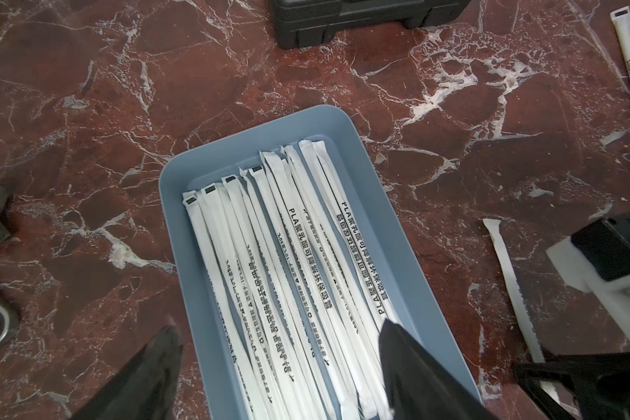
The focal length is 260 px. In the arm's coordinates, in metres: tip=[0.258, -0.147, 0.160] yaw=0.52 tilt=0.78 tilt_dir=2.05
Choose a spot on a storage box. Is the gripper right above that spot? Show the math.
Storage box: pixel (167, 207)
Spot straight below the gripper: (274, 301)
Offset right in the picture ≈ -0.094 m
Offset up in the picture ≈ 0.076 m
Picture right, in the arm's axes = (cos(yaw), sin(yaw)) = (cos(0.52), sin(0.52)) = (0.868, 0.497)
Picture up, in the arm's axes = (-sin(yaw), cos(yaw)) = (-0.497, 0.868)
Move = offset right · picture right + offset up · picture up = -0.094 · (0.868, 0.497) + 0.076 · (-0.497, 0.868) = (-0.119, 0.019) m
Target = tip + move = (0.258, -0.147) + (-0.119, 0.019) = (0.139, -0.128) m
Length of the move = √((-0.119)² + 0.019²) = 0.121 m
Lined up (within 0.02 m)? 0.121 ≥ 0.02, so no
